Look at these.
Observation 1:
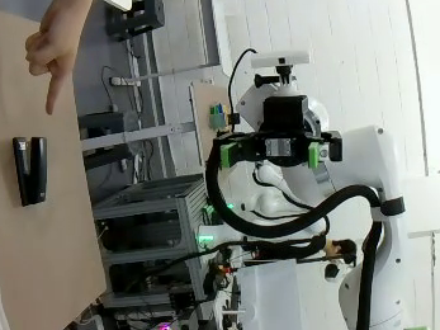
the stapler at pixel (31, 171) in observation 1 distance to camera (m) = 0.75
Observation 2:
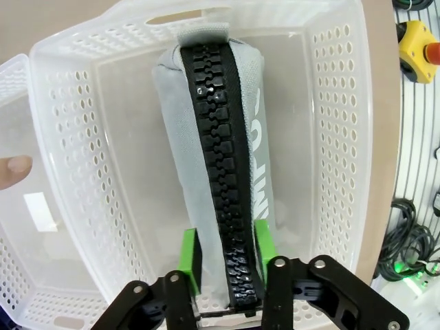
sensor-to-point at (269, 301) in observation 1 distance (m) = 2.50
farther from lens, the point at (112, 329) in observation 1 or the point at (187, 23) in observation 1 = point at (187, 23) in observation 1
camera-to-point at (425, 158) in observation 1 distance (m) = 3.58
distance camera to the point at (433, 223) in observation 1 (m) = 3.62
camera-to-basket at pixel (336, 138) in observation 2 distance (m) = 0.18
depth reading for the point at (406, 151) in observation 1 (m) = 3.62
